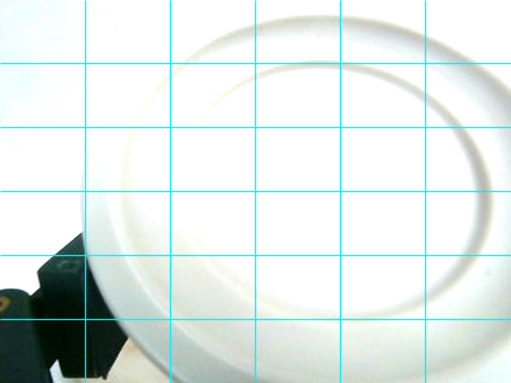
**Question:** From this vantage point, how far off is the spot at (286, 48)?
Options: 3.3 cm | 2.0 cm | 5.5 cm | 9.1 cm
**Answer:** 9.1 cm

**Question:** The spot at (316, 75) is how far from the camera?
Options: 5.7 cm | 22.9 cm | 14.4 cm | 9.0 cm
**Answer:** 9.0 cm

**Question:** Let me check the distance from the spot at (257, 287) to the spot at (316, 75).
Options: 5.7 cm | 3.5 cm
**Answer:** 5.7 cm

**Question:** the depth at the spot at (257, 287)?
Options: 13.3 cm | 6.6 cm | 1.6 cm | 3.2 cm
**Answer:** 6.6 cm

